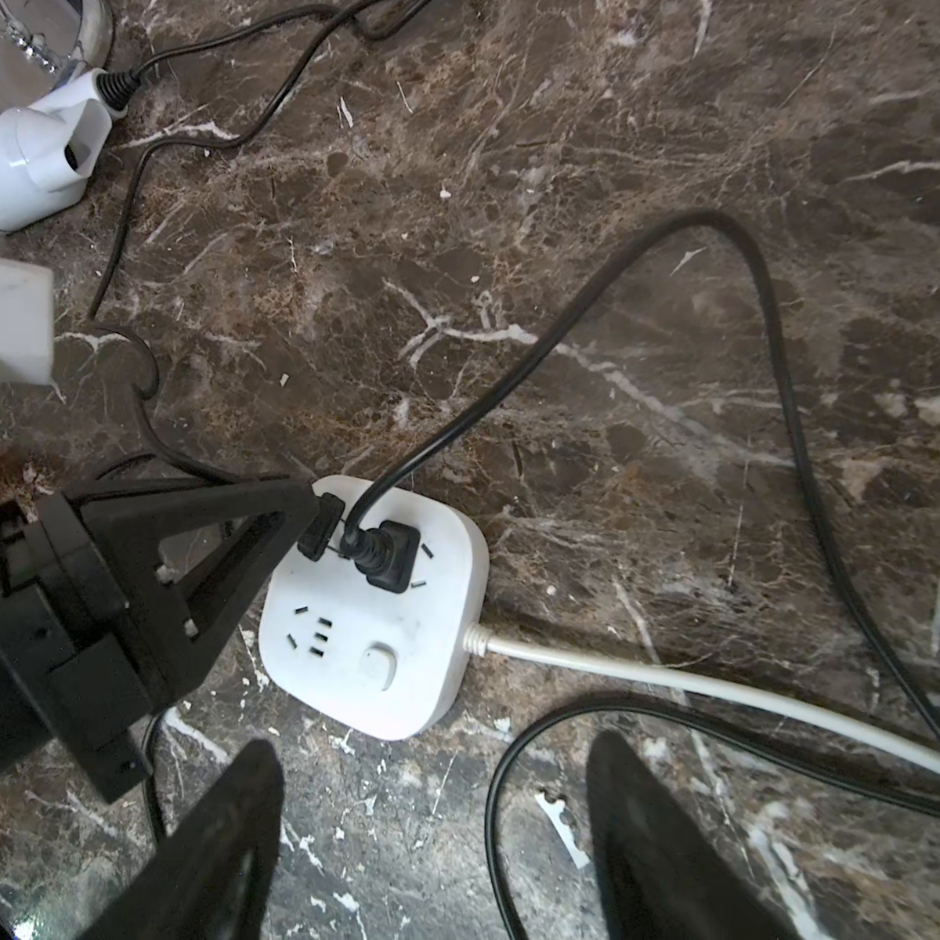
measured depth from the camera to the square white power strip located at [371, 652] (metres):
0.23
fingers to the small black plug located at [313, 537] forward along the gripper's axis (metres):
0.12
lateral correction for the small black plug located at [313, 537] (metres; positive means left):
+0.05
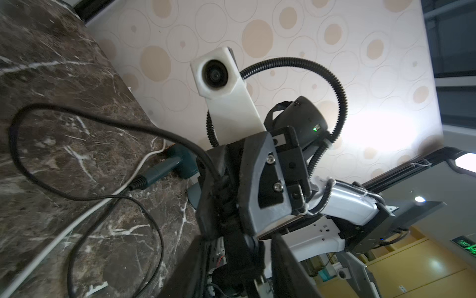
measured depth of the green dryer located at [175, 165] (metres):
0.48
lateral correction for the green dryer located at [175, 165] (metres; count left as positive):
+0.17
